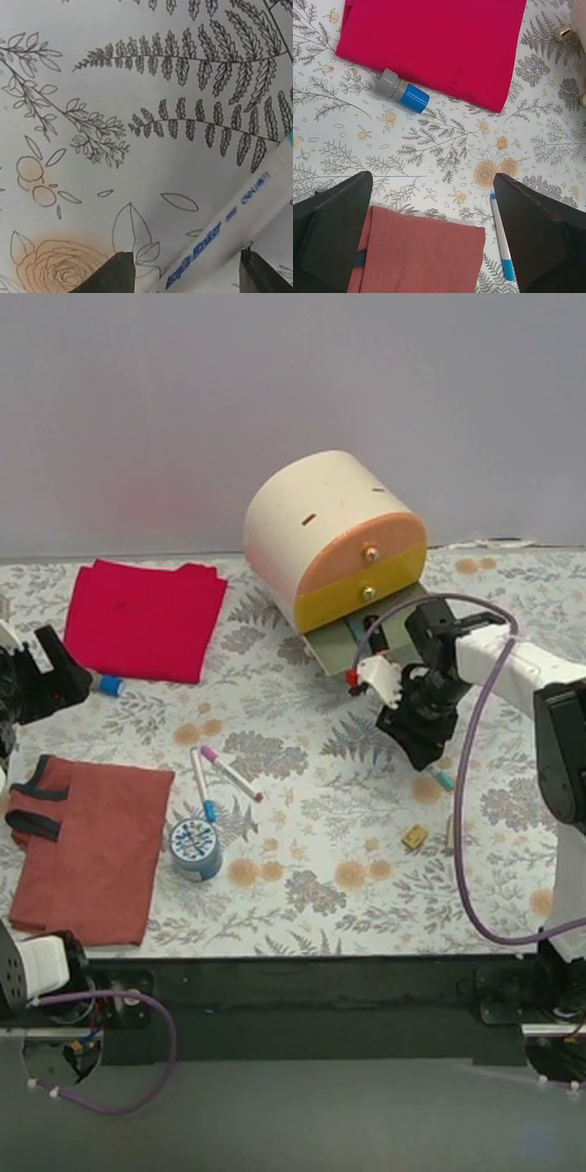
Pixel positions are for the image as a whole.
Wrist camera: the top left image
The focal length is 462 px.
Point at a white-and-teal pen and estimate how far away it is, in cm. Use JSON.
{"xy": [230, 223], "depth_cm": 14.3}
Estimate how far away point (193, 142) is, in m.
0.14
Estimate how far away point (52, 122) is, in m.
0.14
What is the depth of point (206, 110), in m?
0.13
